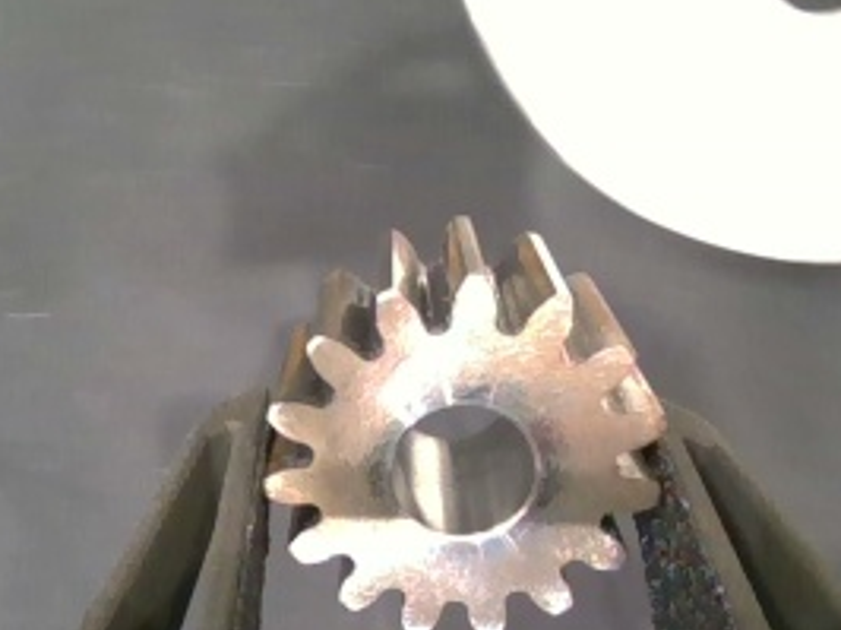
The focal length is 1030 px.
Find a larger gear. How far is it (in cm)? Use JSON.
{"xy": [450, 501], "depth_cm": 11.2}
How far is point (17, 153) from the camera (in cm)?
20.3
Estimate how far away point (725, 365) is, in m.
0.218
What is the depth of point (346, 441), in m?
0.103
